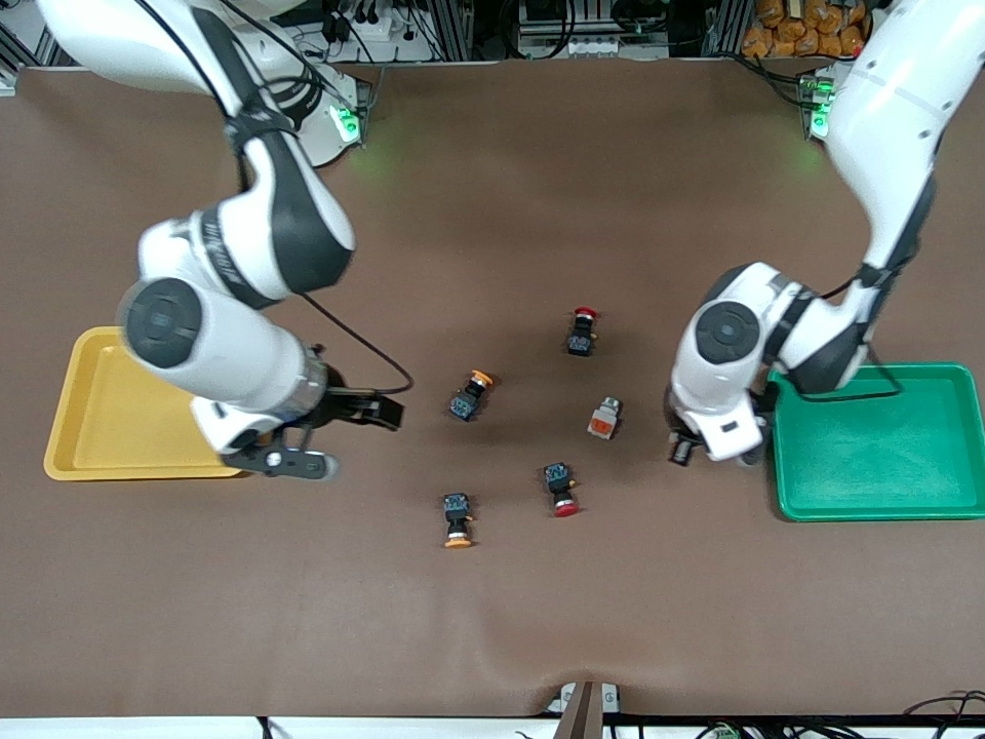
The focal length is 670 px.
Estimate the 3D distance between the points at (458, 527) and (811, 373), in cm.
57.5
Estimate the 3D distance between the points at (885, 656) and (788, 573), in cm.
17.3
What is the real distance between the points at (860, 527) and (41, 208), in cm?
155.9
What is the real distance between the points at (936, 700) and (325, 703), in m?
0.872
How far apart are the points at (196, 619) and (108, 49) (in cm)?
80.2
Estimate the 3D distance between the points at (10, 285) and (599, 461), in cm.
110.2
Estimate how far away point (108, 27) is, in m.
0.542
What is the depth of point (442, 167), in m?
1.278
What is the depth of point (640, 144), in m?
1.277
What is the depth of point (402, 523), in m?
1.046
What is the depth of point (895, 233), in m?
0.677
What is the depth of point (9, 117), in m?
1.333
